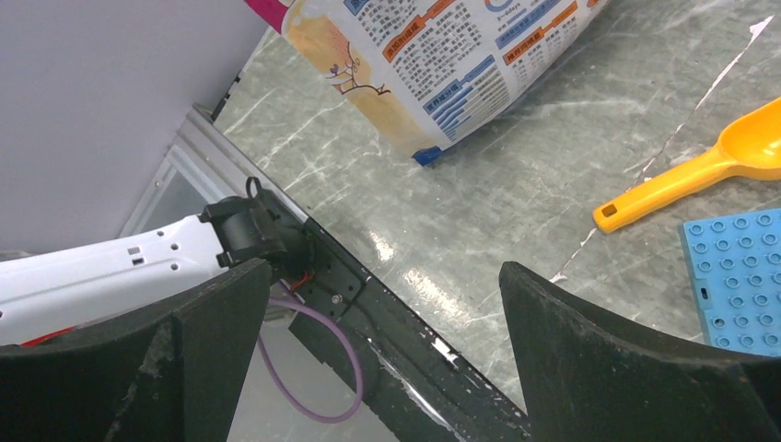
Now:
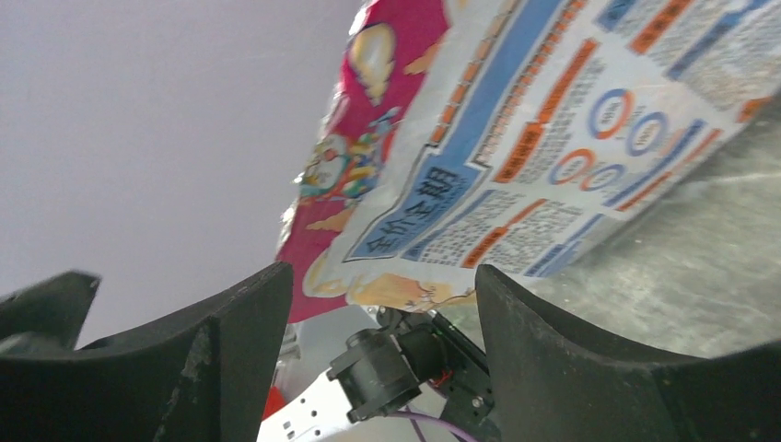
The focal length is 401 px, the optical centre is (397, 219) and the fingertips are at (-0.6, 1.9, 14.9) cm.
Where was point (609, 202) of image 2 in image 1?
[500, 40]
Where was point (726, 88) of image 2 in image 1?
out of view
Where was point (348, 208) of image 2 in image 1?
out of view
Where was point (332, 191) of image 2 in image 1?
out of view
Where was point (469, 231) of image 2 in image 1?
[401, 7]
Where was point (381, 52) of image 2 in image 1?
out of view
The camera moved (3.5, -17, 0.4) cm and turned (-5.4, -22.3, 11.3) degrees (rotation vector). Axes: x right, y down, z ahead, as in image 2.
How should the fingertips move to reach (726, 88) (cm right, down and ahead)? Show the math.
In image 1: out of view, so can't triangulate
Depth ≈ 19.9 cm
Right of the camera ≈ 16.6 cm
Down from the camera ≈ -6.6 cm
Offset = (right, down, depth) − fingertips = (16.6, -6.6, 19.9) − (-0.6, 1.9, 14.9) = (17.2, -8.5, 5.0) cm
Would the fingertips close on that exact spot? no
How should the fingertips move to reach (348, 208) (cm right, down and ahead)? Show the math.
In image 1: out of view, so can't triangulate
Depth ≈ 17.5 cm
Right of the camera = (x − centre x) × depth ÷ focal length = (348 − 397) × 17.5 ÷ 401 = -2.1 cm
Down from the camera = (y − centre y) × depth ÷ focal length = (208 − 219) × 17.5 ÷ 401 = -0.5 cm
Offset = (right, down, depth) − fingertips = (-2.1, -0.5, 17.5) − (-0.6, 1.9, 14.9) = (-1.5, -2.4, 2.6) cm
Would the fingertips close on that exact spot? no
